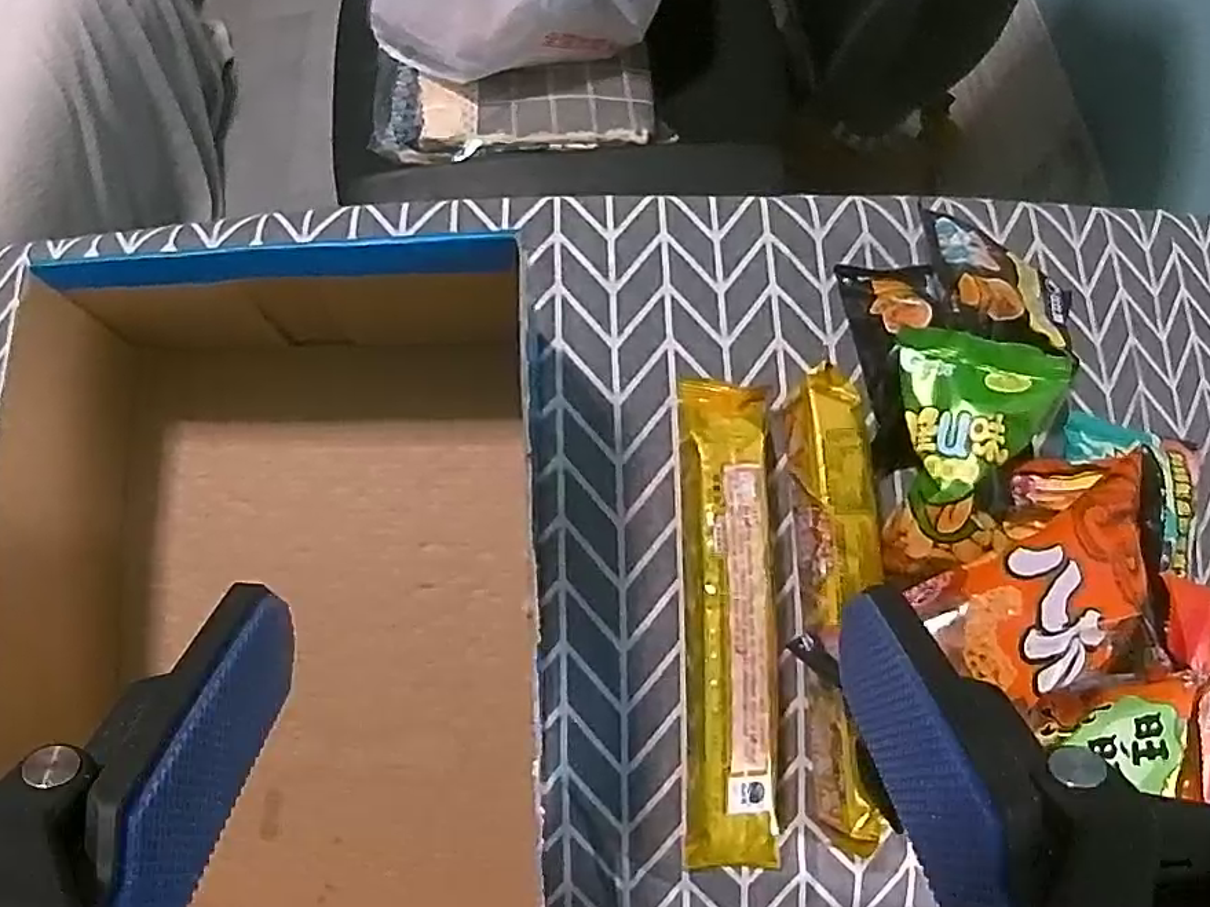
<question>How wide does the yellow packet at (731, 647) measure in m? Round it.</question>
<answer>about 0.04 m</answer>
<question>Quick one: depth of the yellow packet at (731, 647) in m? Round it.</question>
<answer>about 0.34 m</answer>
